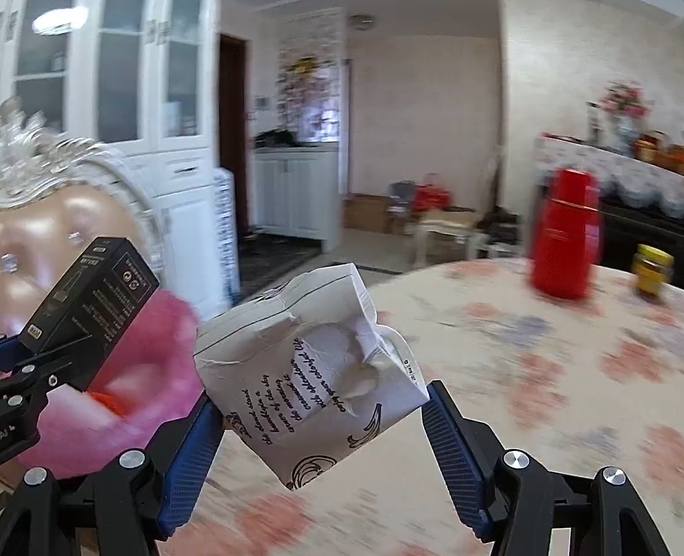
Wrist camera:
> Give the depth of the red thermos at (569,234) relative to the camera. Give it in inches. Leave out the unit.
21.4
> Give the depth of the pink basin at (139,381) relative to the camera. Give it in inches. Leave out the unit.
15.5
> Give the depth of the crumpled white paper bag at (318,376) relative to the camera. Give it in inches. Leave out the unit.
3.6
> Give the depth of the floral table at (583,439) relative to the camera. Give it in inches. Leave out the unit.
10.1
> Give the depth of pixel (242,9) relative to the camera. Give it in inches. Leave out the unit.
102.2
> Give the depth of pixel (98,245) relative to the camera. Give it in inches. Leave out the unit.
6.8
